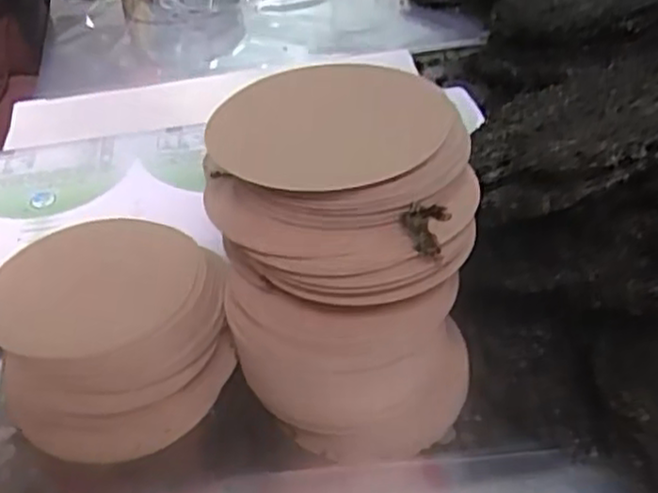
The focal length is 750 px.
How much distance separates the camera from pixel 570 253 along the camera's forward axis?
0.474 metres

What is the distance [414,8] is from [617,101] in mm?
581

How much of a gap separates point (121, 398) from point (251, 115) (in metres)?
0.196

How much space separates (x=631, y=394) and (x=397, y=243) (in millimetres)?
155

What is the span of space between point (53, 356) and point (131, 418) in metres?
0.061

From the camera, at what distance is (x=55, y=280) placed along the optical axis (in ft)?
1.630

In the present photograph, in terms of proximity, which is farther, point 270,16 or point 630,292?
point 270,16

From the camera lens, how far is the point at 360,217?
39.8 cm

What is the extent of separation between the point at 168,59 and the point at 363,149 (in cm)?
67.6

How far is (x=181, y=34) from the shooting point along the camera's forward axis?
104.1 centimetres

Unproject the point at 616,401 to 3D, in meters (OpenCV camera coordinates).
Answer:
(0.163, 0.088, 0.431)

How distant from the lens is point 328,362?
0.435 metres

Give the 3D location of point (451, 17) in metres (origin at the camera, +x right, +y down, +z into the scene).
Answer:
(0.162, -0.305, 1.004)

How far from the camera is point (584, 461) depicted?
47.0 centimetres

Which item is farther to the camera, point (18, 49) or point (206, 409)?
point (18, 49)

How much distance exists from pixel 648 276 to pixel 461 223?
13.0cm

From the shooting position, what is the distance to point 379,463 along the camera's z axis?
48.6 centimetres

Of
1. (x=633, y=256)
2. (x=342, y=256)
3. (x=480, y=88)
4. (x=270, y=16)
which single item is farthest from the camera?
(x=270, y=16)

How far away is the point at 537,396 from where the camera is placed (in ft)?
1.642

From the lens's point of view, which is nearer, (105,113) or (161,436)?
(161,436)

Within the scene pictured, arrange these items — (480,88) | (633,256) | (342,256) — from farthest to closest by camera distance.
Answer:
(480,88) → (633,256) → (342,256)

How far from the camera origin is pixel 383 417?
46.4 centimetres

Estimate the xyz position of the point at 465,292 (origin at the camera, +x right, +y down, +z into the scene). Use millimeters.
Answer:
(92, 31, 510)
